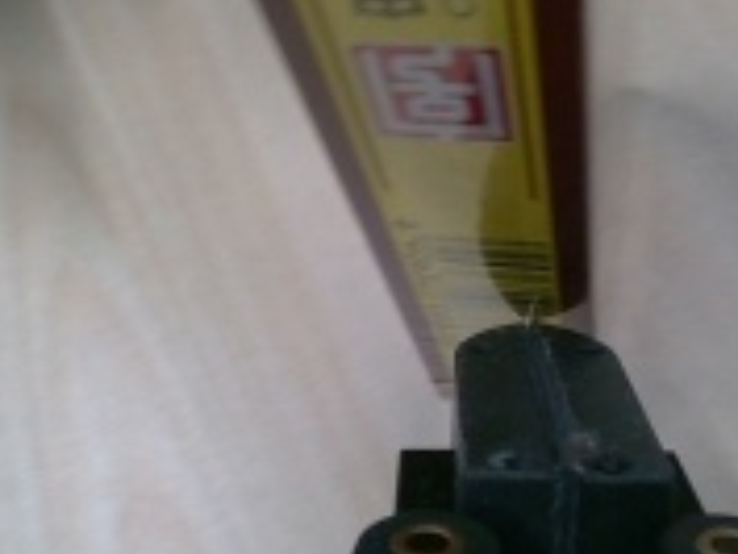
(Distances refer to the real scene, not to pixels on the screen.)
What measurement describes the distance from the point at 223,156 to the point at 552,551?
11.0cm

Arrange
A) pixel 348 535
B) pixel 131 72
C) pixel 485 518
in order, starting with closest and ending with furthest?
pixel 485 518 < pixel 348 535 < pixel 131 72

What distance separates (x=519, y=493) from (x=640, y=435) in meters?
0.013

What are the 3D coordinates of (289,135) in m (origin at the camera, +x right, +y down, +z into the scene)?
(-0.014, -0.025, 0.165)

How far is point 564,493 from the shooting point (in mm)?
73

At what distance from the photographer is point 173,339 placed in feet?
0.496

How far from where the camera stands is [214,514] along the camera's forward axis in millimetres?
136

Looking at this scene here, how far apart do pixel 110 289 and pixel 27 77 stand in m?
0.054

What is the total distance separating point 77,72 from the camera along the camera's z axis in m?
0.182

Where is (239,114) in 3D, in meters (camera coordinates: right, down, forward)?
(-0.023, -0.029, 0.169)

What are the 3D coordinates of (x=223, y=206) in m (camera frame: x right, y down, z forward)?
(-0.025, -0.012, 0.161)

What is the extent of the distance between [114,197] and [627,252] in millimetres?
91

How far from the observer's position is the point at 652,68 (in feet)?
0.507

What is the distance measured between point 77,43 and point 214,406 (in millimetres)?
85

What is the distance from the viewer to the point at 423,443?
0.134 metres

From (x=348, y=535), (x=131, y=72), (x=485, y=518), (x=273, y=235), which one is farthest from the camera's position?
(x=131, y=72)

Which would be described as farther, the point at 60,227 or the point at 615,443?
the point at 60,227

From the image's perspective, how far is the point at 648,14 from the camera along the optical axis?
0.524 feet

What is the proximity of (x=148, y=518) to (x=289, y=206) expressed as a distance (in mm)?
56

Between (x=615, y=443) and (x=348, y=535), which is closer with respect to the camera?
(x=615, y=443)

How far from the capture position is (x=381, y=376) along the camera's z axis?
5.52 inches

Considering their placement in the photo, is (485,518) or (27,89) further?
(27,89)

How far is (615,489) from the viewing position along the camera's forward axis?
0.233 ft
